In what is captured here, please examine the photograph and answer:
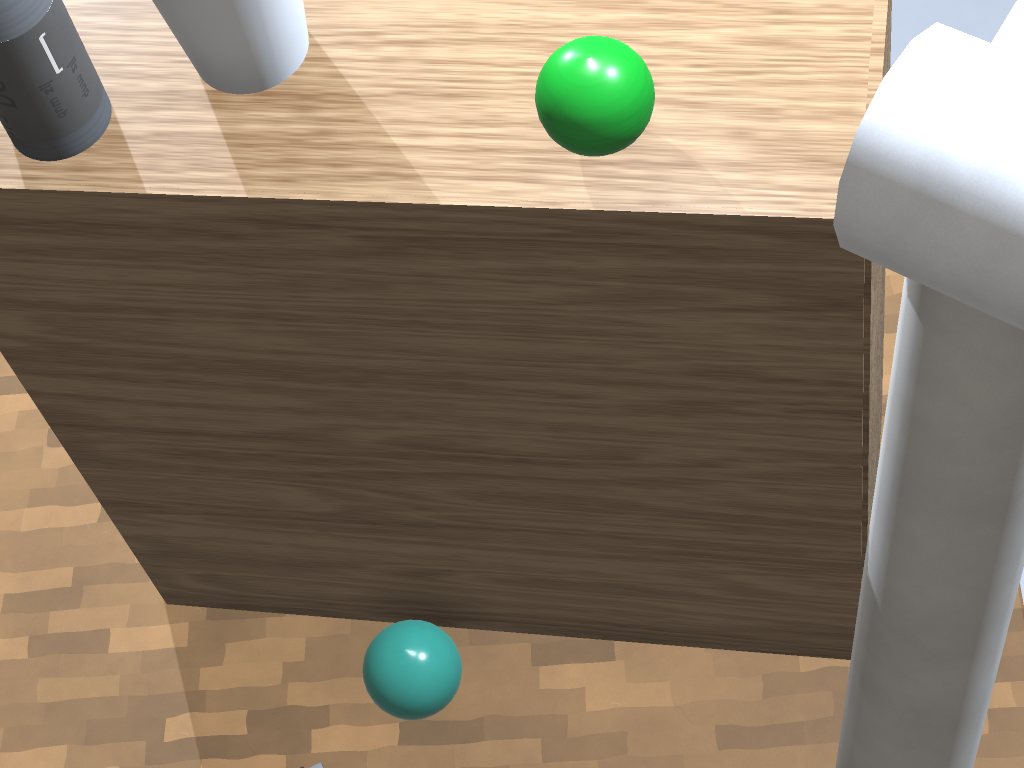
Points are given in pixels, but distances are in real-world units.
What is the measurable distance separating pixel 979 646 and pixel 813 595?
377 mm

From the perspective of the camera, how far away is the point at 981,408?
0.729 m

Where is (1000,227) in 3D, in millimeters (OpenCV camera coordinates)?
(161, -52, 648)

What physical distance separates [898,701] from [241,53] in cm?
44.4

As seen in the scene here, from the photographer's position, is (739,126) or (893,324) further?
(893,324)

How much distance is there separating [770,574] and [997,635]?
361 millimetres

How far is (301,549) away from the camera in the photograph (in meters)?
1.297

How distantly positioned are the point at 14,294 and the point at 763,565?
478 mm

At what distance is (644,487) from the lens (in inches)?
45.36

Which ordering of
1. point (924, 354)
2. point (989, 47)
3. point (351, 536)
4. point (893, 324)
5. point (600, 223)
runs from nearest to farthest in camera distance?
1. point (989, 47)
2. point (924, 354)
3. point (600, 223)
4. point (351, 536)
5. point (893, 324)

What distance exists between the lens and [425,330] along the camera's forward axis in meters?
1.043

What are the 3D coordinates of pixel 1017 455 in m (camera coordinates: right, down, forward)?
(0.194, 0.027, 0.752)

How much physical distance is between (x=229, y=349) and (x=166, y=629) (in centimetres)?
37.3

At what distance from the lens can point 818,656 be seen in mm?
1313

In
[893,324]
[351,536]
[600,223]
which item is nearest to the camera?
[600,223]

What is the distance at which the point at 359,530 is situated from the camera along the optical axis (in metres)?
1.259

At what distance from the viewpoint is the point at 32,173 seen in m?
0.994

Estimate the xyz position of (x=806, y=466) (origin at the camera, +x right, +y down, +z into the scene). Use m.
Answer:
(0.165, 0.046, 1.102)

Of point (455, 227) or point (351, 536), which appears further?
point (351, 536)

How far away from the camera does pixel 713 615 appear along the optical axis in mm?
1285

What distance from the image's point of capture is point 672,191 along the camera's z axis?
0.929 m

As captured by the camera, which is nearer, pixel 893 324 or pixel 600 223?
pixel 600 223

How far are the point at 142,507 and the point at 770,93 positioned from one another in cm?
54.0
